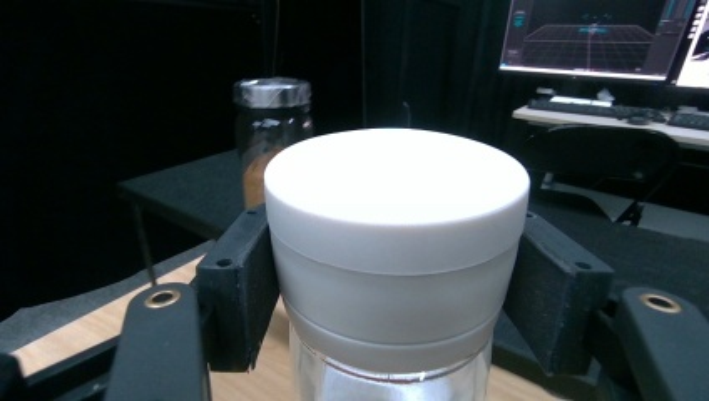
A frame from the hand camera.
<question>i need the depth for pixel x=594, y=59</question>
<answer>About 59.9 inches.</answer>
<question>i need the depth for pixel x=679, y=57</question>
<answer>About 53.8 inches.</answer>
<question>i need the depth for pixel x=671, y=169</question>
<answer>About 43.4 inches.</answer>
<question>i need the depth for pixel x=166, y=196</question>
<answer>About 13.2 inches.</answer>
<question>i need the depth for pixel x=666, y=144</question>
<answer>About 41.5 inches.</answer>
